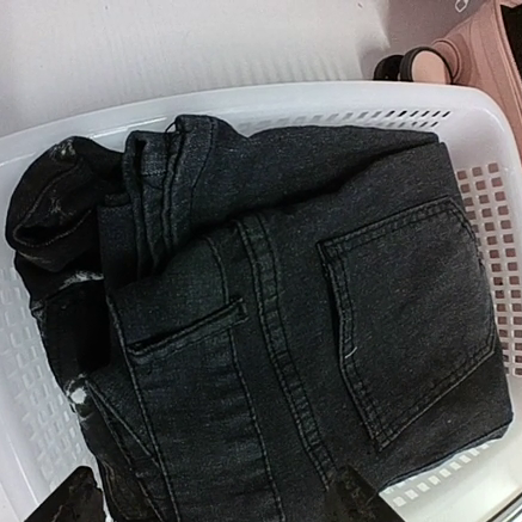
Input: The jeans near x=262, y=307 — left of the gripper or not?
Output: No
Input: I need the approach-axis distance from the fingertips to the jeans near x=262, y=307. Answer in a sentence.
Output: The forward offset of the jeans near x=262, y=307 from the gripper's fingertips along the gripper's axis is 11.0 centimetres.
